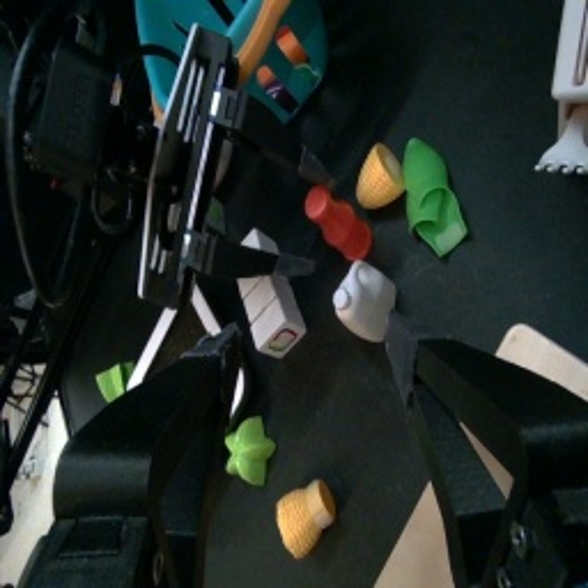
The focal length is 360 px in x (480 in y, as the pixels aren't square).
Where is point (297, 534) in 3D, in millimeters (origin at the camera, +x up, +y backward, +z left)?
(-132, -262, -1)

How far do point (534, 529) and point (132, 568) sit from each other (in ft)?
0.25

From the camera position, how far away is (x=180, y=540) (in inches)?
3.87

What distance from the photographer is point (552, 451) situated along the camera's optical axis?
0.07 meters

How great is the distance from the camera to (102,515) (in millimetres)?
70

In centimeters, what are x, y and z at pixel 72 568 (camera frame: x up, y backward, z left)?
(-3.7, -6.4, 4.0)

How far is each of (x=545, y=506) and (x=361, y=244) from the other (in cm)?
23.3

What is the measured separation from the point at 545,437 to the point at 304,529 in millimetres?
223

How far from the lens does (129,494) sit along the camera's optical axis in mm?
70

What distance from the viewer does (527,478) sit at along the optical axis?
7.1cm

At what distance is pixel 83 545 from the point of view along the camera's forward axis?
0.218 ft

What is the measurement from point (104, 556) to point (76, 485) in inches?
0.47

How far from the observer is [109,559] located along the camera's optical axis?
0.07 m

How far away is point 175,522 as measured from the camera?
0.10m

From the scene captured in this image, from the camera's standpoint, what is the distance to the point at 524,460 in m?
0.07

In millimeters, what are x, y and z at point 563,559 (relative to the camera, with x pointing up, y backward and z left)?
(-35, -62, -47)

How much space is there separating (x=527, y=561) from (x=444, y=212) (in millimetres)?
216
